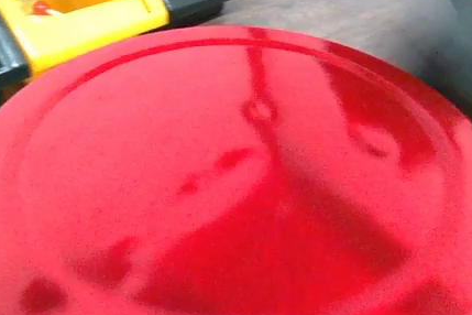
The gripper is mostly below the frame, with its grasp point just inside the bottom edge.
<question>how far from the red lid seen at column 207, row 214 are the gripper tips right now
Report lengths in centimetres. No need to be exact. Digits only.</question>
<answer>5</answer>
